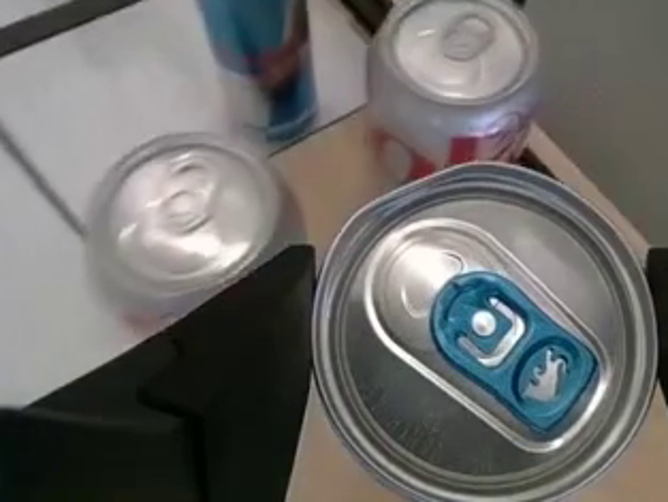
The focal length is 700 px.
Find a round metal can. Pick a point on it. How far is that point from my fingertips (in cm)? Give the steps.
Where the fingertips would meet: pixel (483, 277), depth: about 10.9 cm
Round metal can: pixel (455, 45), depth: about 24.7 cm
Ahead = object depth - fingertip depth = 24.7 - 10.9 = 13.8 cm
Right of the fingertips: about 0.3 cm
Down from the fingertips: about -5.9 cm
Distance = sqrt(ahead^2 + right^2 + down^2) = sqrt(13.8^2 + 0.3^2 + (-5.9)^2) = 15.0 cm
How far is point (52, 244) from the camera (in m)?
0.382
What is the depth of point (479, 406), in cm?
9.9
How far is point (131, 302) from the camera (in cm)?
19.7
